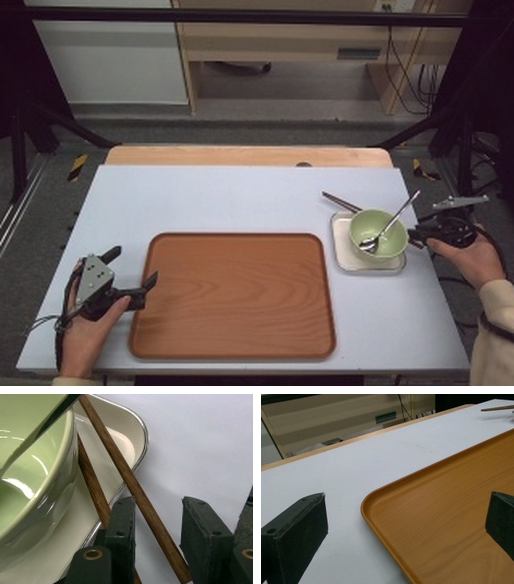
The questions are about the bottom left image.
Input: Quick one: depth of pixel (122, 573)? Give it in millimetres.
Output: 73
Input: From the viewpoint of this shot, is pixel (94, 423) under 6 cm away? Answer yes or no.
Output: No.
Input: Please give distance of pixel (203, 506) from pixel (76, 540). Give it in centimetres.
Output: 7.7
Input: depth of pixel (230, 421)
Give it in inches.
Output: 6.5
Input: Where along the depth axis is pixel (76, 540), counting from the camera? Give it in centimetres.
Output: 13.6
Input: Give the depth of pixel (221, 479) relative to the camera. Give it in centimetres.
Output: 14.6
